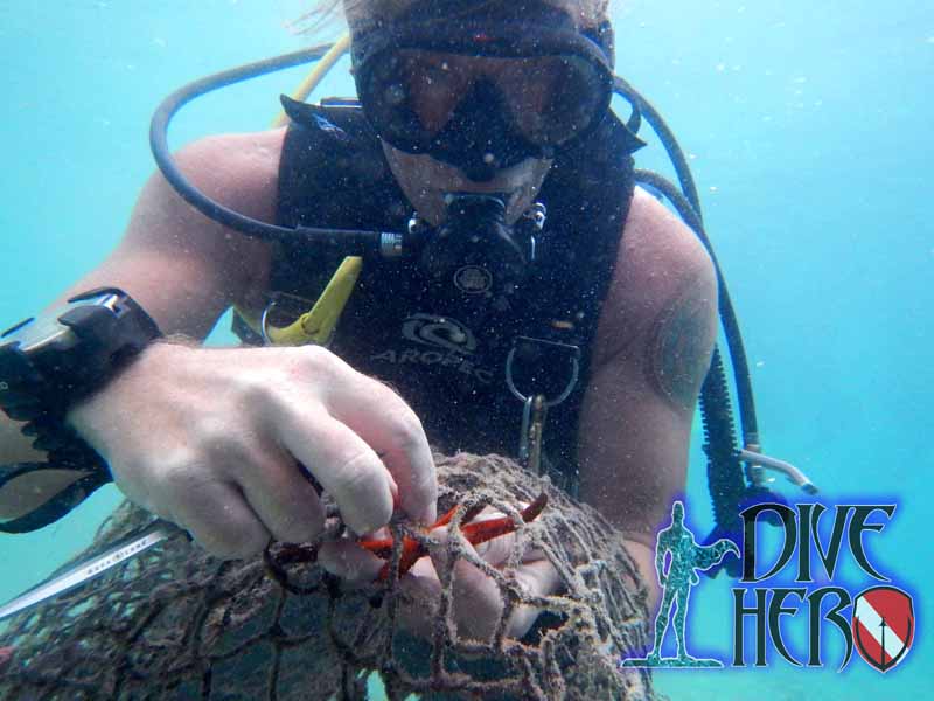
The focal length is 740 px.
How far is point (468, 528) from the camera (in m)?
0.303
